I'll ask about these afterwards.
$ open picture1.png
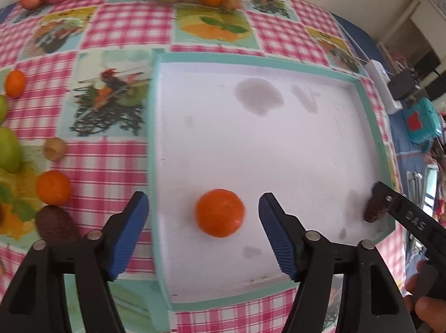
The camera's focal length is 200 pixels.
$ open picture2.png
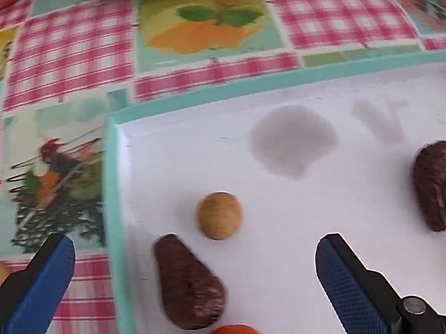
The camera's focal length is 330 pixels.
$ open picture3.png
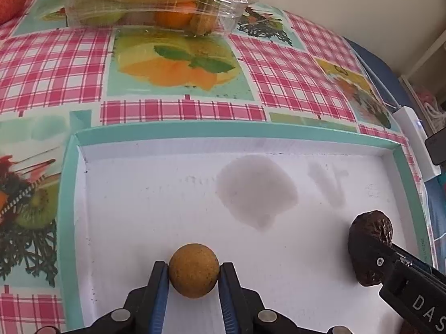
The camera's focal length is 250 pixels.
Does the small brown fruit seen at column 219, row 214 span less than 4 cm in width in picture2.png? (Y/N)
Y
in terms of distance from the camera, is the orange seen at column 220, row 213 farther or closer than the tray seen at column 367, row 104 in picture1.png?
closer
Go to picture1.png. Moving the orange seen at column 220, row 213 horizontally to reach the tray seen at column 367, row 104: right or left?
right
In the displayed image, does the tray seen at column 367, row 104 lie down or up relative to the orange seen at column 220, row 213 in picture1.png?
up
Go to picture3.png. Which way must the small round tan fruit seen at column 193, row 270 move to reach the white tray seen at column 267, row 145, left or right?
right
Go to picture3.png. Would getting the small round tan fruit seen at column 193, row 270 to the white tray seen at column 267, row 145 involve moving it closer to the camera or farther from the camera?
farther
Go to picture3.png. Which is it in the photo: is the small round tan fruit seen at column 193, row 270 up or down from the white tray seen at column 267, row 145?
down
